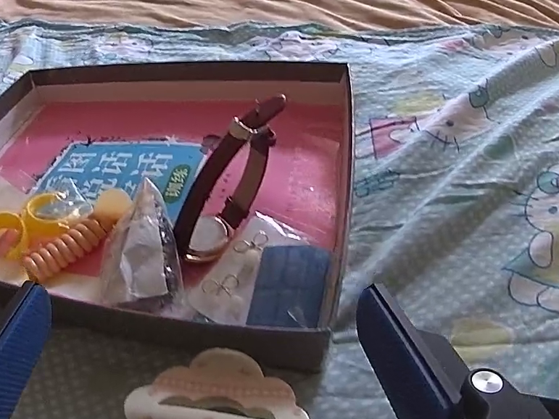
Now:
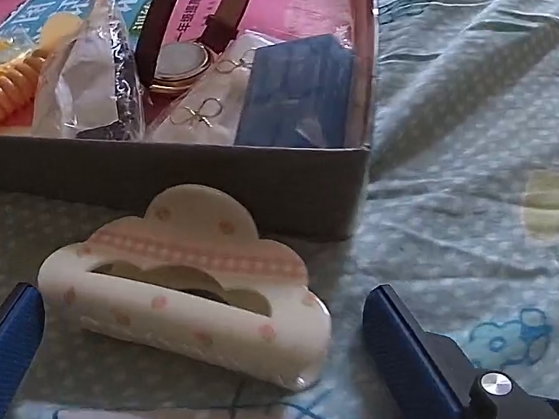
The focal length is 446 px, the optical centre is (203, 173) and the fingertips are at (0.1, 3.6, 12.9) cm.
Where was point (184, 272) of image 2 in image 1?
[220, 400]
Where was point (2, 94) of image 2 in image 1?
[66, 248]
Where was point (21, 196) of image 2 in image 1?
[88, 333]
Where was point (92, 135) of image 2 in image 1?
[148, 301]
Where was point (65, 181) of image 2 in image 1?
[127, 331]
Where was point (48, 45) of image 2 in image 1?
[102, 211]
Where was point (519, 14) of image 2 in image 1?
[470, 184]
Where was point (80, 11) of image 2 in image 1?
[121, 172]
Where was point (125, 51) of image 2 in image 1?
[168, 233]
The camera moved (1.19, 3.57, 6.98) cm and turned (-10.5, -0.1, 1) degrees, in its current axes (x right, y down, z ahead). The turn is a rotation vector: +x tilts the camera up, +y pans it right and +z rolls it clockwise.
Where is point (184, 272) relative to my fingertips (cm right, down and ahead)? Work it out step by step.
In image 1: (220, 400)
Lens distortion: noticeable, but triangulation still works here
Without the rotation = (220, 400) rotated by (10.5, 0.1, -1) degrees = (223, 305)
Disparity in x = 223 − 184 = 39 px
Pixels from centre = 223 − 203 = 20 px
Depth = (focal length × move right − pixels from centre × move ahead) ÷ disparity = (446 × 1.19 − 20 × 6.98) ÷ 39 = (530.74 − 139.6) ÷ 39 = 391.14 ÷ 39 = 10.0 cm
Right of the camera = (x − centre x) × depth ÷ focal length = (184 − 203) × 10.0 ÷ 446 = -0.4 cm
Down from the camera = (y − centre y) × depth ÷ focal length = (272 − 173) × 10.0 ÷ 446 = 2.2 cm
From the fingertips = (right, down, depth) − fingertips = (-0.4, 2.2, 10.0) − (0.1, 3.6, 12.9) = (-0.5, -1.4, -2.9) cm
Is that point where the fingertips would close? no
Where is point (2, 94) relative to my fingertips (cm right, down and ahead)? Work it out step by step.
In image 1: (66, 248)
Lens distortion: too large to triangulate
Depth ≈ 18.7 cm
Right of the camera ≈ -9.2 cm
Down from the camera ≈ -3.6 cm
From the fingertips = (right, down, depth) − fingertips = (-9.2, -3.6, 18.7) − (0.1, 3.6, 12.9) = (-9.3, -7.2, 5.8) cm
Is that point where the fingertips would close? no
